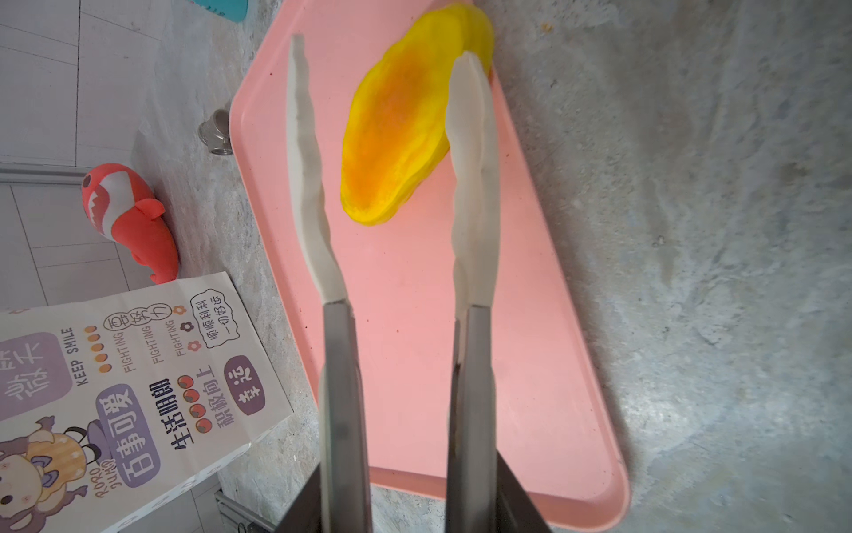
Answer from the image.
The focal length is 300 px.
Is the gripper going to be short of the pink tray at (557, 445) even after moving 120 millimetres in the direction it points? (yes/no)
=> No.
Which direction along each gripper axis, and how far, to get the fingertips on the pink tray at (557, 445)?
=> Move the gripper 8.9 centimetres to the right, 6.9 centimetres down and 5.6 centimetres forward.
